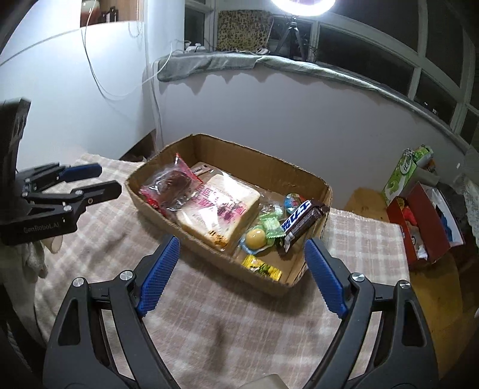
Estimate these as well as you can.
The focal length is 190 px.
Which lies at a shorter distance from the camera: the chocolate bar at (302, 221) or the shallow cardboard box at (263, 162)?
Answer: The chocolate bar
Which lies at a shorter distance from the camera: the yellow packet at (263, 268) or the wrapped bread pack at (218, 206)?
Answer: The yellow packet
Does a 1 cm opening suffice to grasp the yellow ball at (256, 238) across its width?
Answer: No
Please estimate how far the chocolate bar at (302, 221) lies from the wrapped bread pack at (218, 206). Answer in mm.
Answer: 107 mm
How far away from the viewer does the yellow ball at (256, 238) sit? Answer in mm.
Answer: 221 mm
